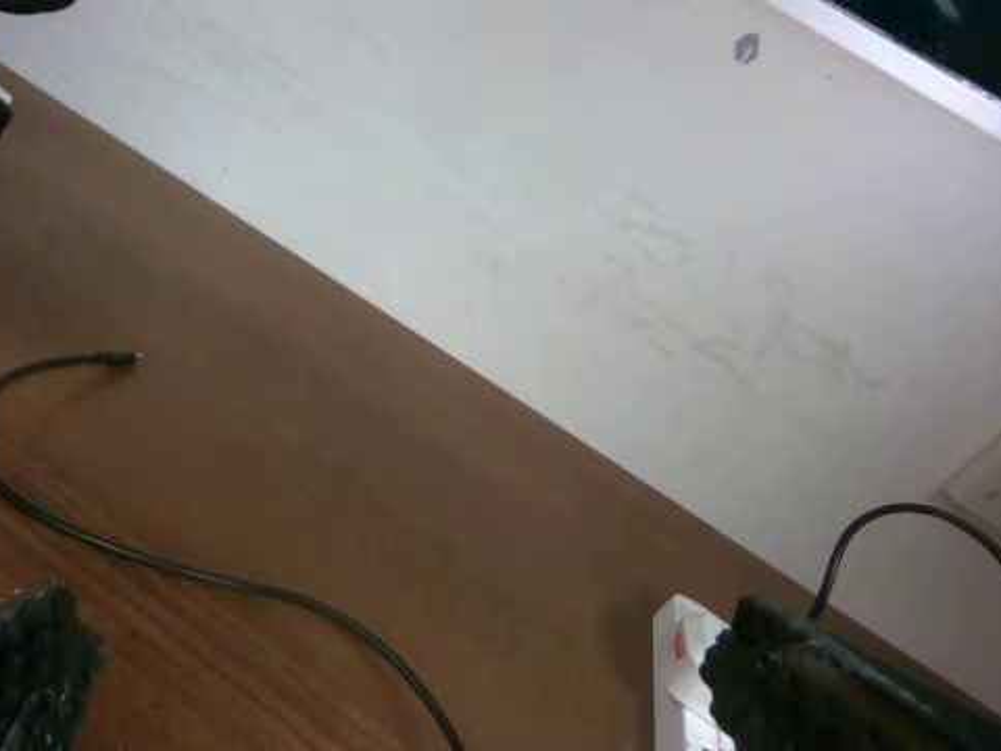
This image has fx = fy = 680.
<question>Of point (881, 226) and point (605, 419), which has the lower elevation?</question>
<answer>point (605, 419)</answer>
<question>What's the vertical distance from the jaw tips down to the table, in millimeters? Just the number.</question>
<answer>176</answer>
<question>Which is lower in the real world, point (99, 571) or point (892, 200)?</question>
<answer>point (99, 571)</answer>
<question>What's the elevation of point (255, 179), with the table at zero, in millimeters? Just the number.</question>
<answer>42</answer>
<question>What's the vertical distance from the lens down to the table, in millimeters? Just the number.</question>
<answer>244</answer>
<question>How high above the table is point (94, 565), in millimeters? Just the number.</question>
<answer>0</answer>
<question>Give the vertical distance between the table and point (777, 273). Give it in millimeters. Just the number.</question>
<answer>214</answer>
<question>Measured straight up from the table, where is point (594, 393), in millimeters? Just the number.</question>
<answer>46</answer>
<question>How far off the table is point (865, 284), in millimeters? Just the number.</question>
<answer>242</answer>
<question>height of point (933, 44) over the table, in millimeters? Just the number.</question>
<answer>402</answer>
